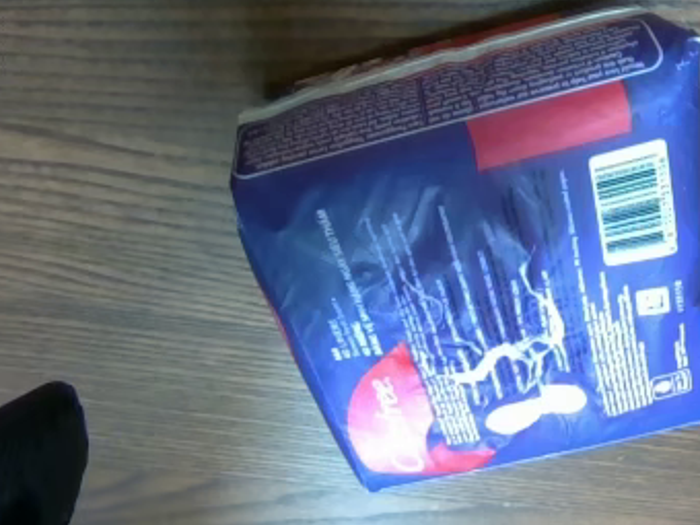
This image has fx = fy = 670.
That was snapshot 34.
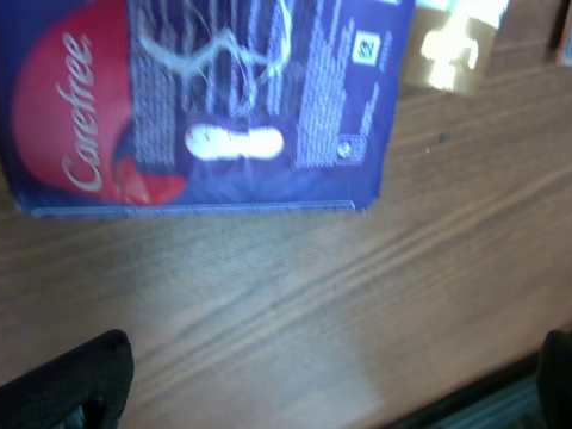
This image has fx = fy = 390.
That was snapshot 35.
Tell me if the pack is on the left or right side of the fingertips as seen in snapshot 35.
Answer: left
